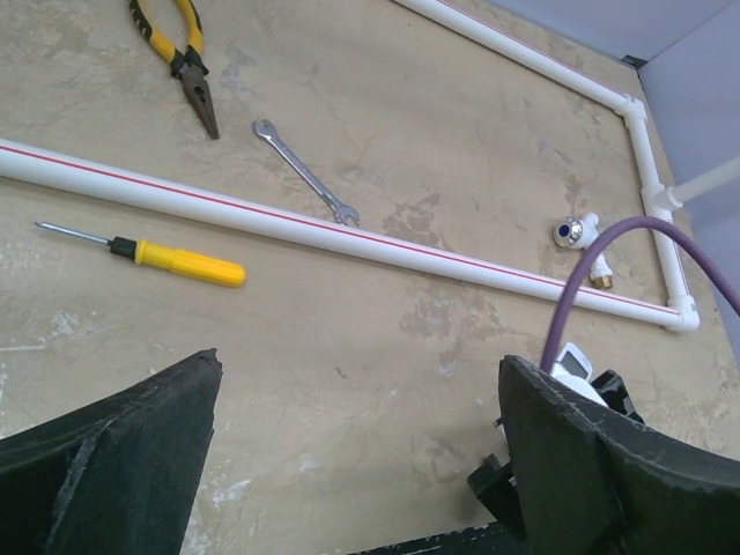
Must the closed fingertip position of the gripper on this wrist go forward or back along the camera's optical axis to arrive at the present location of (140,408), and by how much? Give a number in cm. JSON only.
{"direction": "back", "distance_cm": 5.0}

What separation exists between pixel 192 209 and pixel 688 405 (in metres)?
0.66

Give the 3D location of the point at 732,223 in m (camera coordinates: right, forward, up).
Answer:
(0.615, 0.815, 0.091)

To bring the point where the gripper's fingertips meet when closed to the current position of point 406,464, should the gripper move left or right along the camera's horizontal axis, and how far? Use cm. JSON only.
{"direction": "right", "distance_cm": 3.4}

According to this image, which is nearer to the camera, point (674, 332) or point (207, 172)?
point (207, 172)

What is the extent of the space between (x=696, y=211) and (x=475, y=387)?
0.66 m

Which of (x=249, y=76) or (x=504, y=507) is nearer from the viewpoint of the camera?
(x=504, y=507)

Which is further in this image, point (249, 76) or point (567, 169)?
point (567, 169)

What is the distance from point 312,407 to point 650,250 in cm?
58.6

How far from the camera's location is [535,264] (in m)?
0.59

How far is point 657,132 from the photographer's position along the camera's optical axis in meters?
0.90

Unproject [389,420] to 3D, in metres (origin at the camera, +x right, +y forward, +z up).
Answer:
(0.017, 0.432, -0.125)

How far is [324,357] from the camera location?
1.394 feet

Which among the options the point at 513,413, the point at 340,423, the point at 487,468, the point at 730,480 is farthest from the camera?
the point at 340,423

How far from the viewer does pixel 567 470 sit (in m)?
0.09

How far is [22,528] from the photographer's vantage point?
0.07m

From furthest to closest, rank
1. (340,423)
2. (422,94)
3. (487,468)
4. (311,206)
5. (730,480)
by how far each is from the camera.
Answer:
1. (422,94)
2. (311,206)
3. (340,423)
4. (487,468)
5. (730,480)

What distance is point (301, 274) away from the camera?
442mm

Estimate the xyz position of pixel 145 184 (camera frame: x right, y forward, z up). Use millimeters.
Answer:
(-168, 377, 70)

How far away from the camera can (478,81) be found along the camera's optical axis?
668 mm

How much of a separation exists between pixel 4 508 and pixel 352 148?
48.8 cm

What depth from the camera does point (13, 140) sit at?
1.217 feet

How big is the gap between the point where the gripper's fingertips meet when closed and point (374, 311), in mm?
315

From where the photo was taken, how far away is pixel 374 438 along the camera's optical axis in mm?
420

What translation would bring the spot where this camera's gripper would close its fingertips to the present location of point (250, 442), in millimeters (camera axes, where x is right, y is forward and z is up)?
(-87, 225, -98)

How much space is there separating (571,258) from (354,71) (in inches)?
13.92

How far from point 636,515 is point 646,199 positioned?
805 mm
